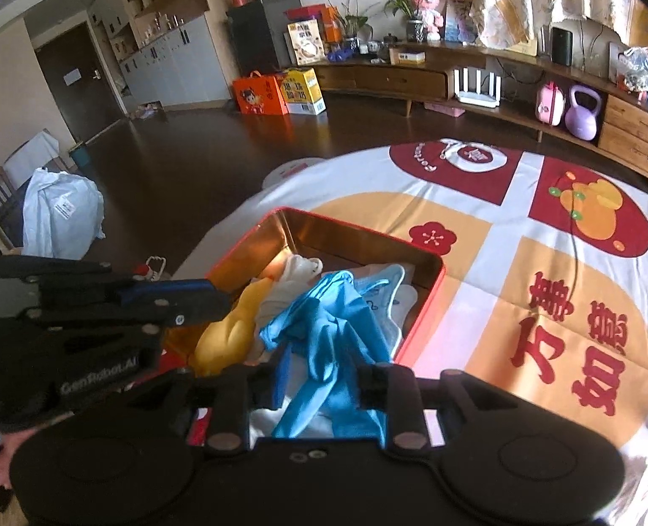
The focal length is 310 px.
Operator: Please determine whether point x=63, y=352 is closer to the camera than point x=368, y=14.
A. No
B. Yes
Robot: B
Operator: Who is nearer to the camera, point x=229, y=86 or point x=109, y=227?
A. point x=109, y=227
B. point x=229, y=86
Robot: A
Operator: From this vantage point, how far off is point x=347, y=129?
A. 0.83 m
B. 3.55 m
C. 0.40 m
D. 1.72 m
Robot: D
Operator: Along the viewing direction, how far away is point x=526, y=81?
A. 0.29 m
B. 2.70 m
C. 0.61 m
D. 1.28 m
Robot: D
Operator: Distance from camera to point x=367, y=340: does it exceed 0.4 m?
A. No
B. Yes
Robot: A
